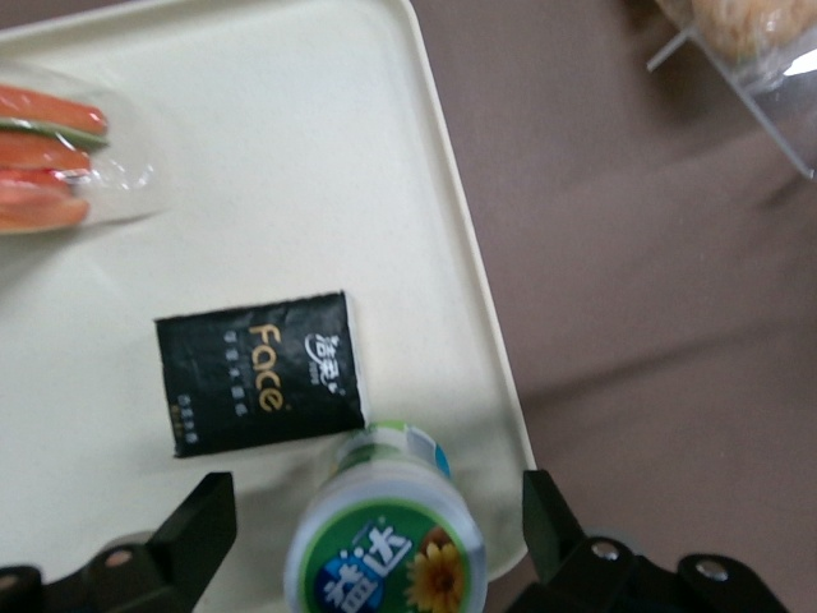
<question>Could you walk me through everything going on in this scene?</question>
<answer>A pale tray lies on a brownish surface, holding a black packet marked "Face", a clear bag of orange and green items, and a container with a green label on top. Part of a clear plastic holder with something light brown in it shows at the upper right. Two black gripper fingers reach in from the bottom edge.</answer>
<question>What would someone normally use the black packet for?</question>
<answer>Wiping hands or face with tissues</answer>
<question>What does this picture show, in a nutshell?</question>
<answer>It shows a robot gripper's view of a few packaged items on a pale tray, with a clear holder off to the side.</answer>
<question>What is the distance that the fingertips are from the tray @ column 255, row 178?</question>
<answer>13.6 centimetres.</answer>
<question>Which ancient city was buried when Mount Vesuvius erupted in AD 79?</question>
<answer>Pompeii was buried by the eruption, along with nearby towns such as Herculaneum.</answer>
